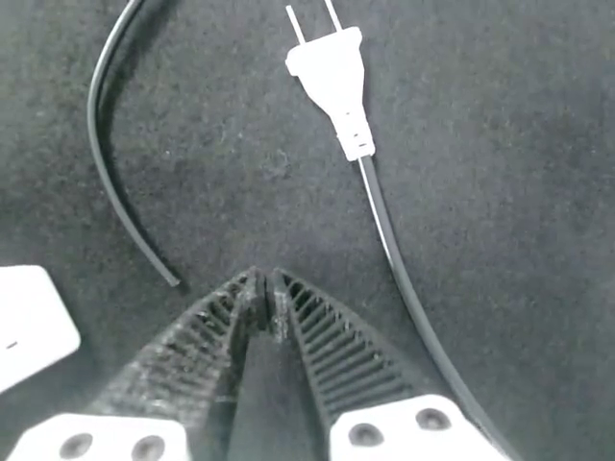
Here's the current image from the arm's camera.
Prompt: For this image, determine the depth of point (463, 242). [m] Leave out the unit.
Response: 0.149

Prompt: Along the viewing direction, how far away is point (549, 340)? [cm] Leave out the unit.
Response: 14.8

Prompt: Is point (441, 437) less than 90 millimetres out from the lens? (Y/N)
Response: Y

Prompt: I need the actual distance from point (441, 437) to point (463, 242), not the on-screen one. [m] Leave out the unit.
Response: 0.089

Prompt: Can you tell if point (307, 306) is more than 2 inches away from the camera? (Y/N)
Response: Y

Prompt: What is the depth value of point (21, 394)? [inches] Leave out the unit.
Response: 5.4

